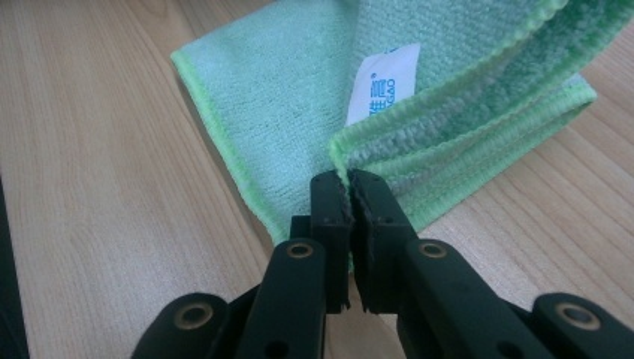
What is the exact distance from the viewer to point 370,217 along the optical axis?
0.076 meters

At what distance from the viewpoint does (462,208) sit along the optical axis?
0.356ft

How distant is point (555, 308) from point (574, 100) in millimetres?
77

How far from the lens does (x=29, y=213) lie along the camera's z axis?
0.451 ft

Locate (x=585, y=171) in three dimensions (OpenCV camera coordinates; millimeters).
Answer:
(99, -3, 118)

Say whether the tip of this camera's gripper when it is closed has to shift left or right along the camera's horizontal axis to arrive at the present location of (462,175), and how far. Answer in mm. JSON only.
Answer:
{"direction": "right", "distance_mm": 38}

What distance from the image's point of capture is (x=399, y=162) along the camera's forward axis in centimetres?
9.8

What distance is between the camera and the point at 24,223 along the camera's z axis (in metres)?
0.135

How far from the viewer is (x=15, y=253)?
130mm

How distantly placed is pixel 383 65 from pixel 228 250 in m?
0.086

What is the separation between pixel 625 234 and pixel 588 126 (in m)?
0.042

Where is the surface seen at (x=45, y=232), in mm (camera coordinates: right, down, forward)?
(-111, 21, 132)

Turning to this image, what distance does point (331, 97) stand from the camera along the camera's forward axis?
0.451 ft

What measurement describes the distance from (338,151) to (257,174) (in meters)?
0.045

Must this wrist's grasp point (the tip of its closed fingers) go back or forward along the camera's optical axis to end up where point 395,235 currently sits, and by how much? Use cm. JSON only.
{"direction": "back", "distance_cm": 4.1}

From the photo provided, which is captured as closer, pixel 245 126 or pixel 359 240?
pixel 359 240

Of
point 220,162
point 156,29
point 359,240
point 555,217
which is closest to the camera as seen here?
point 359,240

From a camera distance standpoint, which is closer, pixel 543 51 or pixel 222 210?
pixel 543 51

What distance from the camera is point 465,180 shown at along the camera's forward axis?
105mm

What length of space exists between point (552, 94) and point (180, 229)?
13.7cm

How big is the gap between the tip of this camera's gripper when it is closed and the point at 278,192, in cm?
2.6

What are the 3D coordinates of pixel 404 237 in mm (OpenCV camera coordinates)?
(20, 12, 71)

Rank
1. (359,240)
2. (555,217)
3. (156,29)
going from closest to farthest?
(359,240)
(555,217)
(156,29)

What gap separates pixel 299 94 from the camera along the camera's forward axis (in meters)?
0.145

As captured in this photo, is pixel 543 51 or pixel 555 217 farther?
pixel 555 217

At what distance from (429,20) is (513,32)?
26 millimetres

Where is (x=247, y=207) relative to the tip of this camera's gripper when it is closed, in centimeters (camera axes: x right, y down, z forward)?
(-3.6, 0.2, 1.5)
